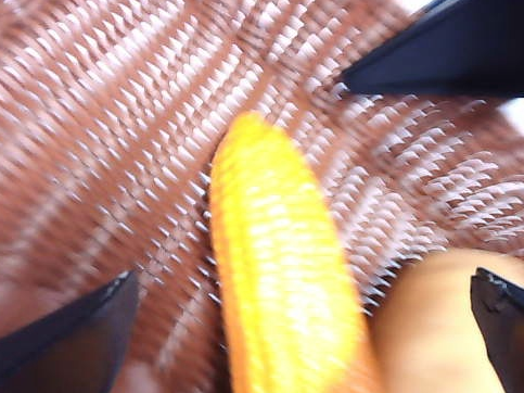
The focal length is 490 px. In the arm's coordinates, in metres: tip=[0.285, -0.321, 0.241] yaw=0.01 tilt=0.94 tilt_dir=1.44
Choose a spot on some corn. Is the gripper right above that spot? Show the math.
Corn: at (304, 376)
Going straight down, the gripper lands at: (279, 340)
Gap right in the image ~ 0.010 m
Gap up in the image ~ -0.011 m
Image right, in the arm's axes = (cos(yaw), sin(yaw)) = (cos(0.01), sin(0.01)) = (1.000, 0.010)
Image up, in the arm's axes = (-sin(yaw), cos(yaw)) = (-0.010, 1.000)
Move = gap right * image right + gap up * image up = 0.010 * (1.000, 0.010) + (-0.011) * (-0.010, 1.000) = (0.010, -0.011) m
New position = tip + move = (0.285, -0.321) + (0.010, -0.011) = (0.295, -0.332) m
Distance to move = sqrt(0.010**2 + (-0.011)**2) = 0.015 m
Lined up (within 0.02 m)? 0.015 < 0.02, so yes
